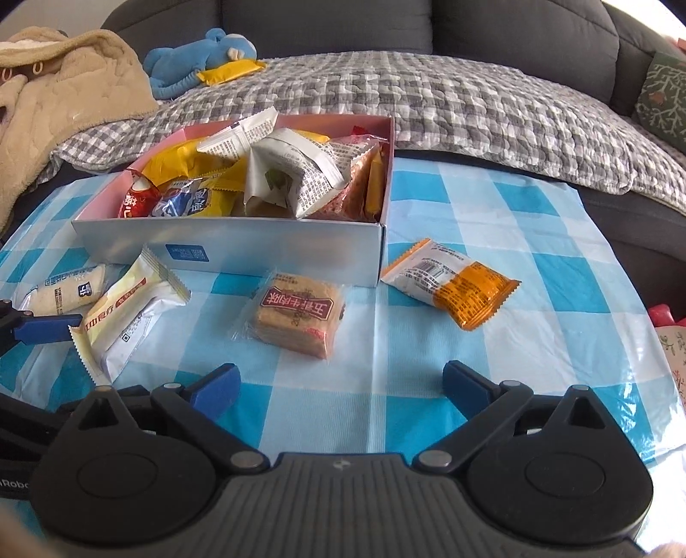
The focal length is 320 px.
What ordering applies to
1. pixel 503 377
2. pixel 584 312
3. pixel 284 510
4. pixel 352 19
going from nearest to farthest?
pixel 284 510 < pixel 503 377 < pixel 584 312 < pixel 352 19

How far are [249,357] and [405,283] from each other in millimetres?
98

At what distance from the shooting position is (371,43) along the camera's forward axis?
0.61m

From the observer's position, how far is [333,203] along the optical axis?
171 millimetres

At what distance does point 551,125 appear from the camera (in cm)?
29.0

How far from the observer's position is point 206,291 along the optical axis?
0.19m

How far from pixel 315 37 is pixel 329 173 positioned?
2.368ft

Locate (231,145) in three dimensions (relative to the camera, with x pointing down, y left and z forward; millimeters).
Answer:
(-127, 94, 247)

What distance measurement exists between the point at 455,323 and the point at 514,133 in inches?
10.47

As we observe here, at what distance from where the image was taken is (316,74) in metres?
0.36

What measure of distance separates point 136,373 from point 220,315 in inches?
2.48

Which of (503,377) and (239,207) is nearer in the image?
(503,377)

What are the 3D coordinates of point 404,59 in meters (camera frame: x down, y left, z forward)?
(-0.467, -0.131, 0.509)

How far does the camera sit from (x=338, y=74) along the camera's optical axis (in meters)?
0.34

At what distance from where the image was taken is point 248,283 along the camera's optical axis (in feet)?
0.65

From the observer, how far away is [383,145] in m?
0.23

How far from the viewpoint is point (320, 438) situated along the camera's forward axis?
5.17 inches

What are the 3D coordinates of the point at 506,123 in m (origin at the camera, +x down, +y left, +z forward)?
(-0.193, -0.191, 0.292)

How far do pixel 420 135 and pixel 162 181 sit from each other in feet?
0.86

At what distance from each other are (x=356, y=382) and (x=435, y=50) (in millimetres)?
874

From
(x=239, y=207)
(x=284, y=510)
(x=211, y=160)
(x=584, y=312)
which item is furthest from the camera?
(x=211, y=160)

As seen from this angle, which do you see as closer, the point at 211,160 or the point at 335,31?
the point at 211,160

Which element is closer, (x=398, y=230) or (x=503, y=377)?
(x=503, y=377)
